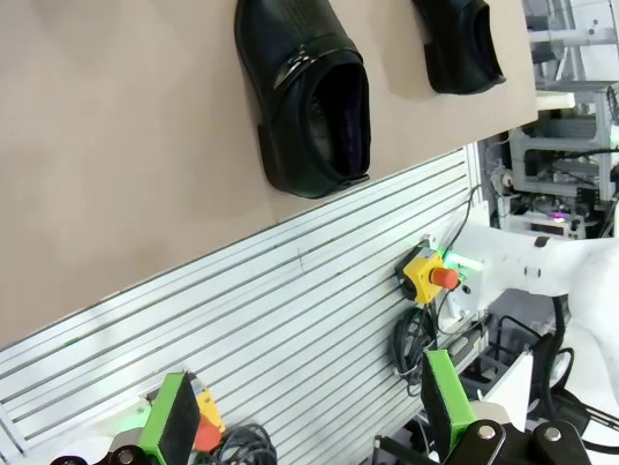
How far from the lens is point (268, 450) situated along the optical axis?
606mm

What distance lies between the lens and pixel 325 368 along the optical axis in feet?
2.30

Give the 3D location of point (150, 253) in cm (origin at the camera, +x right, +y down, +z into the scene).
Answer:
(-14.1, 1.7, 35.3)

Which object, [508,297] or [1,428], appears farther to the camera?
[508,297]

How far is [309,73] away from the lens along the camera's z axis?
0.33m

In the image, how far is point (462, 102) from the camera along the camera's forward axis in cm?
61.7

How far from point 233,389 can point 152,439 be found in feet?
1.71

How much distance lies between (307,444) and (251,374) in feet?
0.70

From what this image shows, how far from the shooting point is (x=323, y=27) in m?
0.35

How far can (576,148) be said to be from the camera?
82.32 inches

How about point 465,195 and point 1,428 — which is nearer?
point 1,428

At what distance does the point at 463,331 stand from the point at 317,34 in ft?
2.65

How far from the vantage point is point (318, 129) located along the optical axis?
38.0 cm

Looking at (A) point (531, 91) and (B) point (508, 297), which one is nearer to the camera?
(A) point (531, 91)

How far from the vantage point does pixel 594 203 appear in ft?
7.54

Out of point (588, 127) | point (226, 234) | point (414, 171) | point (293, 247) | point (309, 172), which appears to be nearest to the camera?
point (309, 172)

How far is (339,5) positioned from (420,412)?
86.0 cm

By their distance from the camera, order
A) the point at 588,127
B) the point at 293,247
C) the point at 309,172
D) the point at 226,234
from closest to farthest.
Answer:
the point at 309,172 → the point at 226,234 → the point at 293,247 → the point at 588,127

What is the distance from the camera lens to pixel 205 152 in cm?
37.3

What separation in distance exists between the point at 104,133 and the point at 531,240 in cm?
74.4

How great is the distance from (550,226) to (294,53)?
2.70 m

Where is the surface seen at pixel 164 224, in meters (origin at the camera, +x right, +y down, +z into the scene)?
(-0.129, -0.008, 0.358)

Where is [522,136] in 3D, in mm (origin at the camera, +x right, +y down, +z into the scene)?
(1350, -619, 2388)
